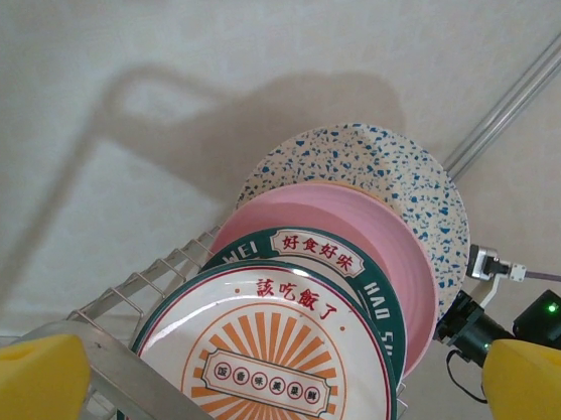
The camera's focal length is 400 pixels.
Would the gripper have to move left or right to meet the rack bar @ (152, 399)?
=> I'd say left.
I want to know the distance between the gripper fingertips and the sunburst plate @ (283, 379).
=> About 7.3 inches straight-line.
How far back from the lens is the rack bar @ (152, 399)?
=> Roughly 6.4 inches from the viewpoint.
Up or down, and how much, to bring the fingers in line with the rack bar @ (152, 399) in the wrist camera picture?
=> Offset is 2.6 inches down.
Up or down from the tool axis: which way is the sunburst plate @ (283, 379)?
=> The gripper should go down.
